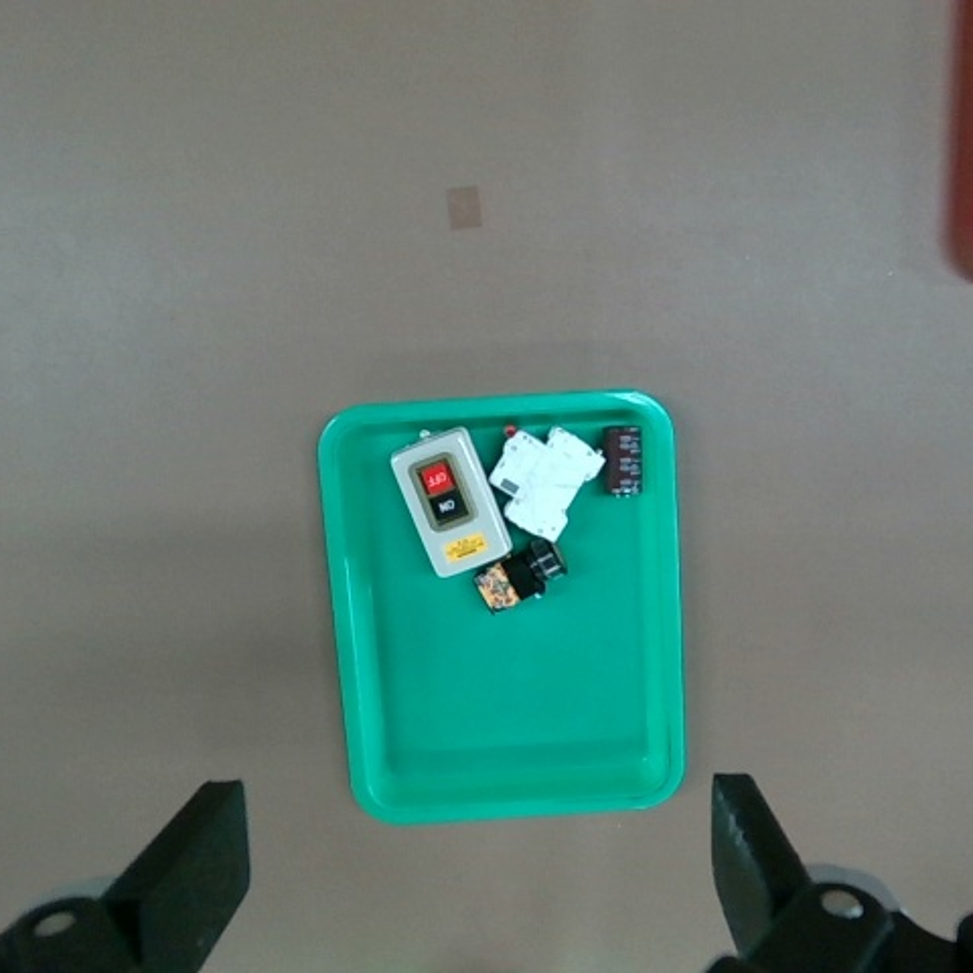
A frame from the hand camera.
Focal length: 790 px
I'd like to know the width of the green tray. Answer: 26.3 cm.
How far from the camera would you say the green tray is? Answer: 64.0 cm.
